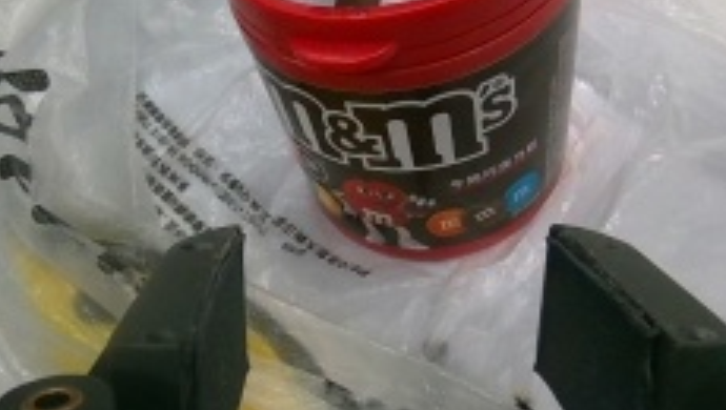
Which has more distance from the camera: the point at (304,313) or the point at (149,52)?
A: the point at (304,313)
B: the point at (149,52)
B
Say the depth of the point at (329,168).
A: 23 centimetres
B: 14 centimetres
B
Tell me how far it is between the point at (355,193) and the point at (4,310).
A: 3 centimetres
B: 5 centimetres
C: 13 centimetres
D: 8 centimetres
D
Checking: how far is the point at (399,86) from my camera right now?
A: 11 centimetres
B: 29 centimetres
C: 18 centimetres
A
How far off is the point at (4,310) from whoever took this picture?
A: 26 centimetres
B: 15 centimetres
B
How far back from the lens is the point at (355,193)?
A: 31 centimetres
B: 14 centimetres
B
